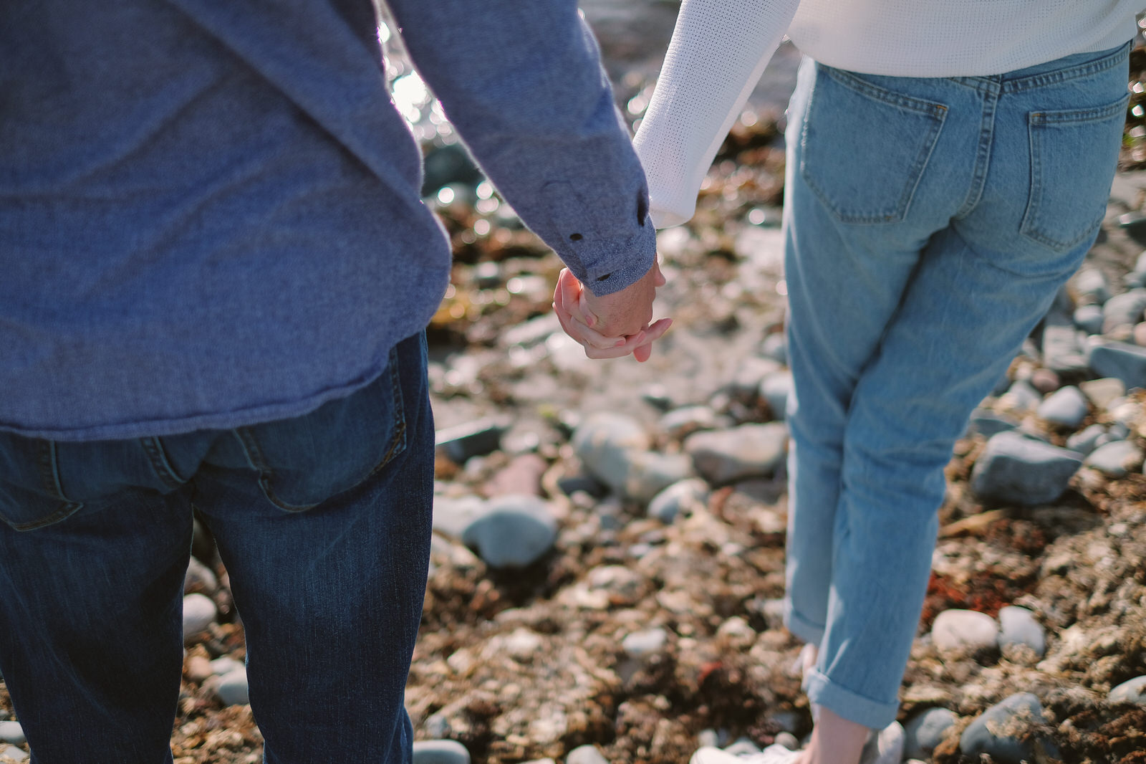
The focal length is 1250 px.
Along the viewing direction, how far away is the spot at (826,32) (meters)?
Relative to the camera, the spot at (826,32) sits at a depth of 1.45 m.
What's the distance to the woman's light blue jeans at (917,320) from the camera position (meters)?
The woman's light blue jeans at (917,320) appears at a camera distance of 1.56 m.
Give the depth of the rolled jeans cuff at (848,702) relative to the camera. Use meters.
The camera is separated from the rolled jeans cuff at (848,702) by 1.66 m.
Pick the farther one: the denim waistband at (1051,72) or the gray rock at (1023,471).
Of the denim waistband at (1051,72) and the gray rock at (1023,471), the one sitting further away is the gray rock.
